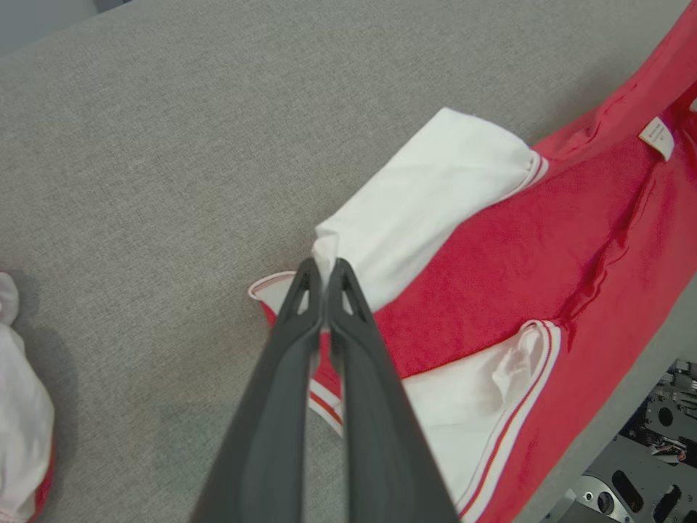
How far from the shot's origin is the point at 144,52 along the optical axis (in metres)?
0.242

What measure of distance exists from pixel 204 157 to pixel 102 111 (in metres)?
0.079

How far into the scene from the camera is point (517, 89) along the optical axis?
30.0 cm

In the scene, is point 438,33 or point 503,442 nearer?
point 503,442

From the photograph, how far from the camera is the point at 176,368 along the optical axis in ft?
0.641

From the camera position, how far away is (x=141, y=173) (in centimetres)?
21.5

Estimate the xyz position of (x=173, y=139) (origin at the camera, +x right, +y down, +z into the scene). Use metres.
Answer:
(-0.118, -0.082, 0.225)

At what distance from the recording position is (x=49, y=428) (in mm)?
157

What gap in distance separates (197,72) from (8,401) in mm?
230

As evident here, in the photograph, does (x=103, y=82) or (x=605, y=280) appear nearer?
(x=103, y=82)

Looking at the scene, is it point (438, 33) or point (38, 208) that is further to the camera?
point (438, 33)

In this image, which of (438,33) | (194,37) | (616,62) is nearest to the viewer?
(194,37)

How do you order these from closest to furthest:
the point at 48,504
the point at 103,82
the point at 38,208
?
the point at 48,504, the point at 38,208, the point at 103,82

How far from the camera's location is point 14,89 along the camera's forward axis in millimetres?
217

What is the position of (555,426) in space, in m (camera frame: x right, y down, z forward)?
(0.134, 0.107, 0.245)

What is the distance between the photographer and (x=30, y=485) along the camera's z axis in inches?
5.80

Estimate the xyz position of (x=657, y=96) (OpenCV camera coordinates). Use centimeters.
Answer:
(19.7, -10.6, 23.4)

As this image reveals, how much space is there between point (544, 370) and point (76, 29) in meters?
0.419

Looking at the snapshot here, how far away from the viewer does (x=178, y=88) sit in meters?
0.237

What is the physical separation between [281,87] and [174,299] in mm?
168

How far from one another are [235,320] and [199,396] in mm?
46

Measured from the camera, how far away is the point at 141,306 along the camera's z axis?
19.7 cm

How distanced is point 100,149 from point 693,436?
78.9cm
